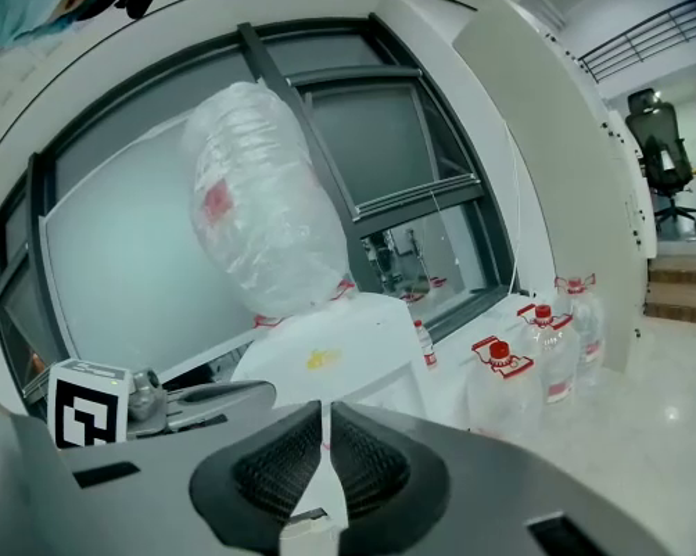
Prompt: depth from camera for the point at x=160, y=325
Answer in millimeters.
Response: 755 mm, roughly.

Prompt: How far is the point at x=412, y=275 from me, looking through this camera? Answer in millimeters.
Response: Maybe 1571 mm.

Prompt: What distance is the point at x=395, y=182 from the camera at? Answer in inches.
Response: The depth is 44.1 in.

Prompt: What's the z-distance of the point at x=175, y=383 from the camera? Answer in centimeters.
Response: 76.6 cm or so.

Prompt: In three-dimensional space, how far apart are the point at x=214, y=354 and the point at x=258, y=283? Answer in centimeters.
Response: They're about 78.8 cm apart.

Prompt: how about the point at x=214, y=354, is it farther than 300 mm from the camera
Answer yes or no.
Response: Yes

